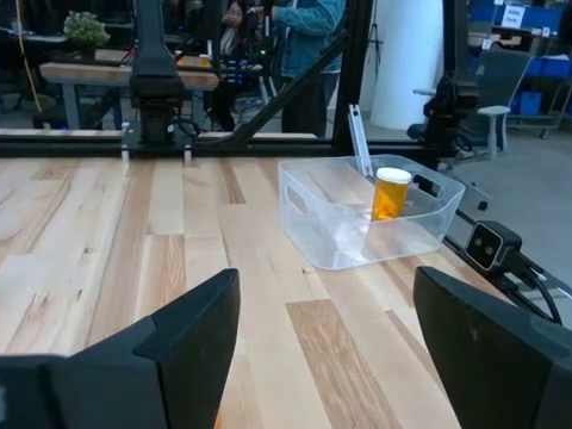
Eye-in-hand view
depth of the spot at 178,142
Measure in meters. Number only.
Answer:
0.72
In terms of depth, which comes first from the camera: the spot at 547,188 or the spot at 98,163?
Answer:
spot at 98,163
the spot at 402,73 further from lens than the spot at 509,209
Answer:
Yes
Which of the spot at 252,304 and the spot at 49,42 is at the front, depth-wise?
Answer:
spot at 252,304
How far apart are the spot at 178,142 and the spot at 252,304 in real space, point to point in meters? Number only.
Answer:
0.45
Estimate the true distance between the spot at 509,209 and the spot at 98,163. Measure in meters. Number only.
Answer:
2.68
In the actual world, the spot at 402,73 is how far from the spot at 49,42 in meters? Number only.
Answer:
3.03
